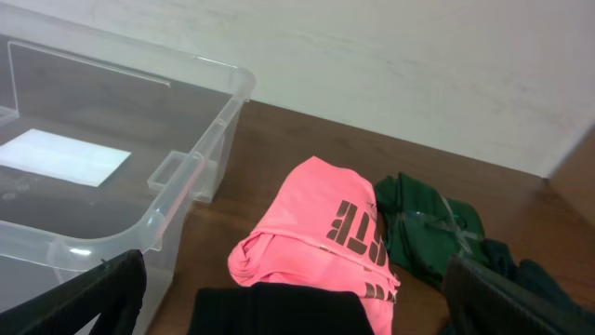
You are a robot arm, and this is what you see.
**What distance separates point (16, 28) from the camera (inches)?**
13.4

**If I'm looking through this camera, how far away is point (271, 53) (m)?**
0.549

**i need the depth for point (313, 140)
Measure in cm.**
54.2

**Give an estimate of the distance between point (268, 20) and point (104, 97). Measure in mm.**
290

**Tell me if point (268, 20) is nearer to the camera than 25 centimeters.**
no

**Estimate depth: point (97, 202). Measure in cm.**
31.0

